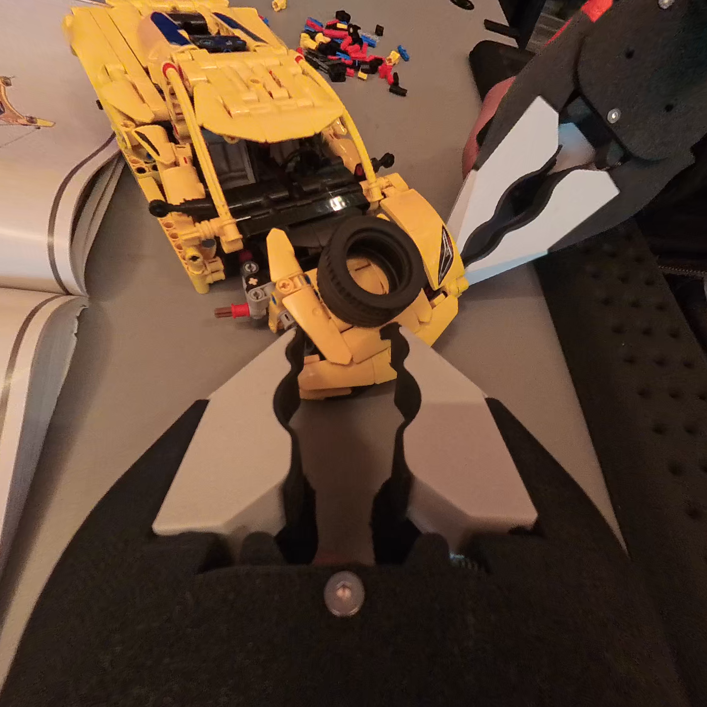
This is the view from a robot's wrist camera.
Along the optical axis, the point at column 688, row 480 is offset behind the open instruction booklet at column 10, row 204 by 38 mm.
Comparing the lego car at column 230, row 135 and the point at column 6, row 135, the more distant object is the point at column 6, row 135.
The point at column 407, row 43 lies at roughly 350 mm from the camera.
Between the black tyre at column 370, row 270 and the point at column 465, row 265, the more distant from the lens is the point at column 465, row 265.
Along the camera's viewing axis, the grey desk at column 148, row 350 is 161 mm out.
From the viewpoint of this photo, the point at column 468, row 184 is 181 mm away.
